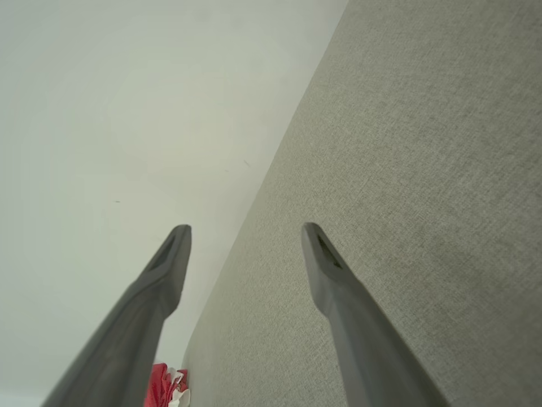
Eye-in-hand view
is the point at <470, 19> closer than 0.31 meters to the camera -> Yes.
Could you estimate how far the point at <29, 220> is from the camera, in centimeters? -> Approximately 62.2 centimeters.
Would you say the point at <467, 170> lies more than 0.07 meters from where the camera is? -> Yes.
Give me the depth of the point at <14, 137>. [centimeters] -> Approximately 53.5 centimeters.
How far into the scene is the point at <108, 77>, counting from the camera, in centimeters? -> Approximately 51.1 centimeters.
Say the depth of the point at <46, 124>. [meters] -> Approximately 0.533 meters.
